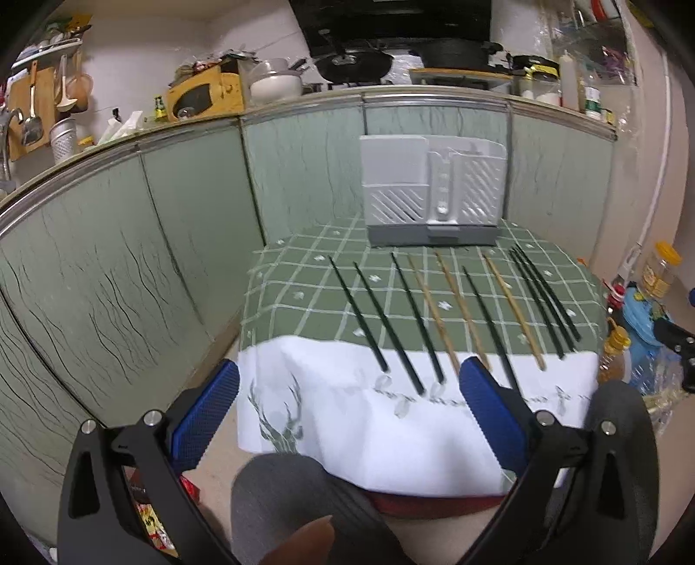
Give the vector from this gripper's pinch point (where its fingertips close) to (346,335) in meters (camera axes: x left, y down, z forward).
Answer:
(0.001, 0.018, 0.165)

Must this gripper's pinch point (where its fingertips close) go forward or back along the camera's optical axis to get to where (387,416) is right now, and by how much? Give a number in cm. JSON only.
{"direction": "forward", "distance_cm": 7.3}

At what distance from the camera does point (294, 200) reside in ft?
3.02

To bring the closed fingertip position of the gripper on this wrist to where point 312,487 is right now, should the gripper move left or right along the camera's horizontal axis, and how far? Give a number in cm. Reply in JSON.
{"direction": "left", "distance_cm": 3.1}

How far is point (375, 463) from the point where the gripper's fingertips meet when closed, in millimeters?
118

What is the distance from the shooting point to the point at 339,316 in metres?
0.32

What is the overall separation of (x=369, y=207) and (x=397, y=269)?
0.11m

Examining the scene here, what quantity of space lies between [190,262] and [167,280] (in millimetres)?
102

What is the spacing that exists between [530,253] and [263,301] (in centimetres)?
46.4

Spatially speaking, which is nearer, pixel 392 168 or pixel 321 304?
pixel 321 304

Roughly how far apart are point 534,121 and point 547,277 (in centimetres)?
57.0

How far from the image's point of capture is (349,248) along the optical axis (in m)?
0.46

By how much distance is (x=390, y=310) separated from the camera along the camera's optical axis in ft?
1.05

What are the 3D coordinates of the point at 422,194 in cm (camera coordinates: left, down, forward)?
(-11.8, -14.9, 39.2)

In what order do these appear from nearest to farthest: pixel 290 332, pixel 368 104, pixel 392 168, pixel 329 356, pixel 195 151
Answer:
pixel 329 356
pixel 290 332
pixel 392 168
pixel 195 151
pixel 368 104

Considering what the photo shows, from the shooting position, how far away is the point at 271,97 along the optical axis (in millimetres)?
701

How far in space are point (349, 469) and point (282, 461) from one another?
0.07 metres

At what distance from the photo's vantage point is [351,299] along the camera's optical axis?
34.5 cm

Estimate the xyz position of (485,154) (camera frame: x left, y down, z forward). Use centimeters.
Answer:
(-25.3, -24.6, 39.8)

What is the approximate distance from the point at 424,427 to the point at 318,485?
108 mm

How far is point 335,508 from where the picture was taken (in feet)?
0.57

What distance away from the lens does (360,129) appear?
720mm

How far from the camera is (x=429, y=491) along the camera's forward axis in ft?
0.51

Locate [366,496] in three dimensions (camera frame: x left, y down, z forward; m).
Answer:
(-0.020, 0.217, 0.217)

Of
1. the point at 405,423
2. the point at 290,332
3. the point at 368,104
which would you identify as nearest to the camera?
the point at 405,423

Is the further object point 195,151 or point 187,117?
point 187,117

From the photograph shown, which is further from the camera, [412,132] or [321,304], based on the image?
[412,132]
